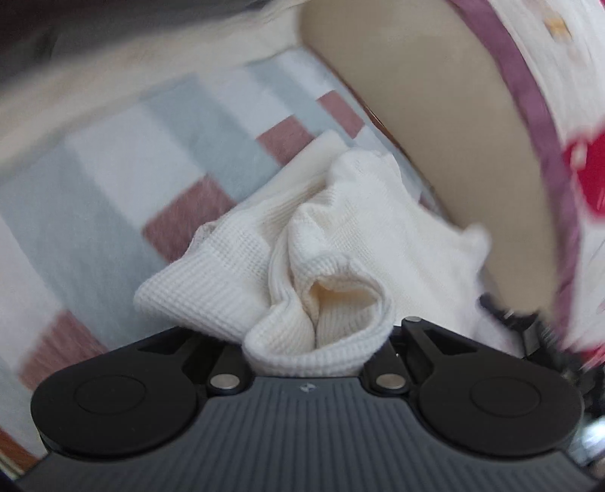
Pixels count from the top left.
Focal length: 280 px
Pixel (537,243) is at a depth of 0.375 metres.
Pixel (512,233) is at a depth of 0.401 metres.
Pixel (441,465) is at a depth of 0.038 metres.
Pixel (445,58) is at a depth of 0.328 metres.
